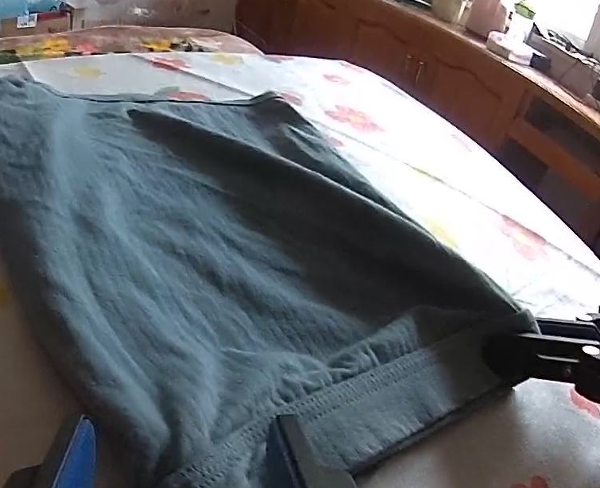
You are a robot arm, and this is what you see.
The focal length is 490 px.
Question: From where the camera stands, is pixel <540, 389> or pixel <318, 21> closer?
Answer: Pixel <540, 389>.

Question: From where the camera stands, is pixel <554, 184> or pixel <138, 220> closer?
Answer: Pixel <138, 220>.

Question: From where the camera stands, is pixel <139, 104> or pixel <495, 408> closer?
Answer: Pixel <495, 408>.

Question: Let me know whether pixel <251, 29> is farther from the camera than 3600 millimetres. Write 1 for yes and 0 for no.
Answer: 0

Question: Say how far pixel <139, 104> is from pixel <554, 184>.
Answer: 1365 millimetres.

